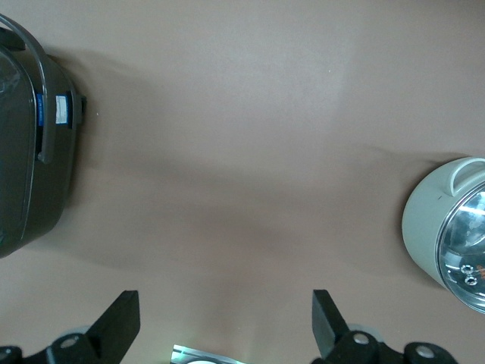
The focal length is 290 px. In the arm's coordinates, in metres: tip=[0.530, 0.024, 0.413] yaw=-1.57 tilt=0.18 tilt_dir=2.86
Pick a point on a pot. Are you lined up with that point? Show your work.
Pot: at (427, 220)
Spot straight below the gripper: (250, 160)
Offset right in the picture ≈ 0.297 m
Offset up in the picture ≈ -0.084 m
Picture right, in the arm's axes = (cos(yaw), sin(yaw)) = (cos(-1.57), sin(-1.57)) = (0.001, -1.000)
Picture up, in the arm's axes = (-sin(yaw), cos(yaw)) = (1.000, 0.001)
Move = offset right × picture right + offset up × picture up = 0.297 × (0.001, -1.000) + (-0.084) × (1.000, 0.001) = (-0.084, -0.297) m
Target = tip + move = (0.530, 0.024) + (-0.084, -0.297) = (0.446, -0.273) m
Distance to move = √((-0.084)² + (-0.297)²) = 0.309 m
Lined up (within 0.02 m)? 0.309 ≥ 0.02, so no
